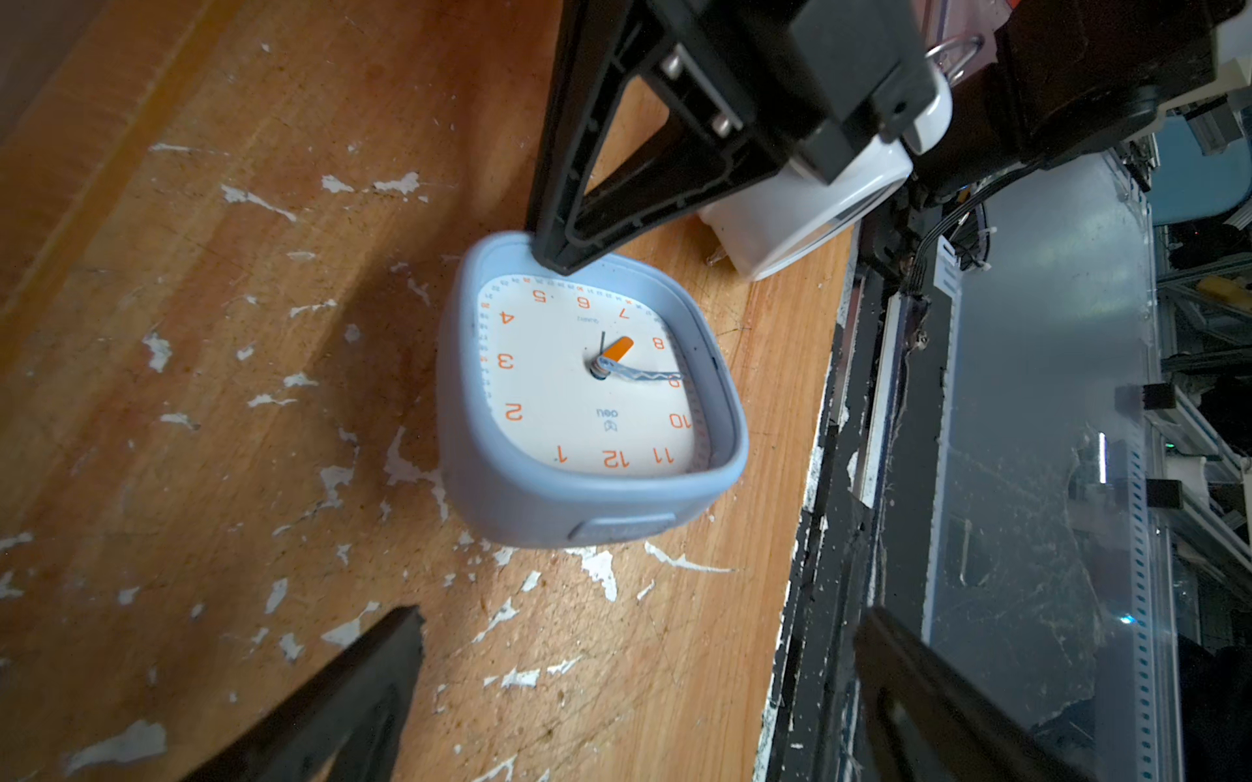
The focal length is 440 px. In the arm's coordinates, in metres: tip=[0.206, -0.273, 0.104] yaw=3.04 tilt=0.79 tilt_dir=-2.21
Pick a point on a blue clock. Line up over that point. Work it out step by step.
Blue clock: pixel (593, 425)
Going straight down, the gripper lands at: (529, 554)
Offset right in the picture ≈ 0.005 m
Offset up in the picture ≈ 0.044 m
Picture right, in the arm's axes = (cos(yaw), sin(yaw)) = (cos(3.04), sin(3.04)) = (-0.995, 0.101)
Picture up, in the arm's axes = (-sin(yaw), cos(yaw)) = (-0.101, -0.995)
Move = offset right × picture right + offset up × picture up = 0.005 × (-0.995, 0.101) + 0.044 × (-0.101, -0.995) = (-0.009, -0.043) m
New position = tip + move = (0.206, -0.273) + (-0.009, -0.043) = (0.197, -0.316) m
Distance to move = √((-0.009)² + (-0.043)²) = 0.044 m
Lined up already (within 0.02 m)? 0.044 ≥ 0.02, so no
